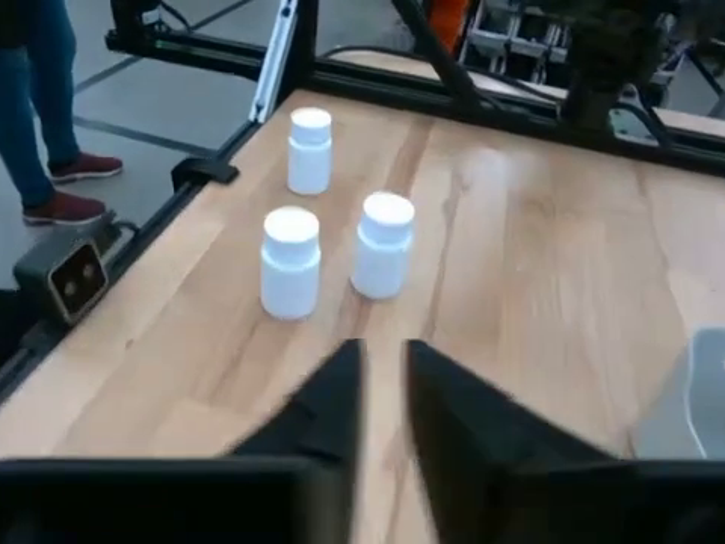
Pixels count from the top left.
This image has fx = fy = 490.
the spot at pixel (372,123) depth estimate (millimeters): 578
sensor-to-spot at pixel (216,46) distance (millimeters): 653
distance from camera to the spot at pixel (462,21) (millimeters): 2302
